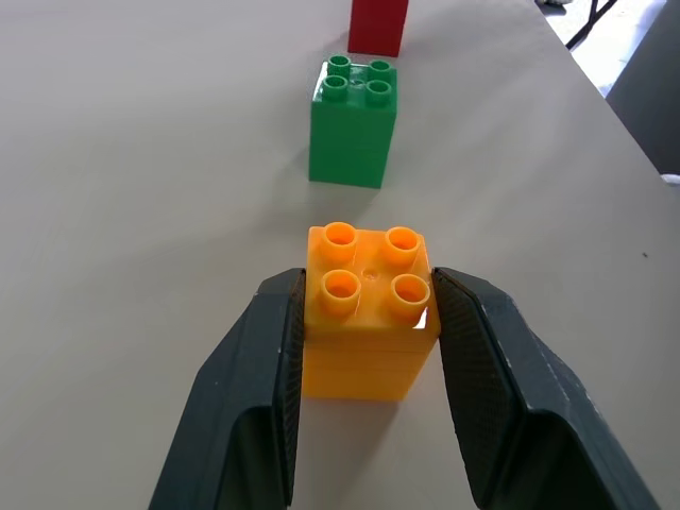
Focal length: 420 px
Say the depth of the yellow cube seen at column 369, row 308.

Roughly 3.7 inches

By how much does the camera's distance to pixel column 539, row 29 exceed its distance to pixel column 371, row 391?

Roughly 6.8 inches

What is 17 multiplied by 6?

102

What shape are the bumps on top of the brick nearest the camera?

They are short, hollow cylinders with round openings.

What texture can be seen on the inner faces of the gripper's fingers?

They have fine ridges running across them.

From where this photo was taken, how far away is pixel column 474, row 233?

Roughly 6.4 inches

Please tell me the depth of pixel column 341, row 33 as seen from the camera.

Roughly 10.4 inches

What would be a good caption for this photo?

A dark gripper holds an orange toy brick, with a green one and a red one beyond it.

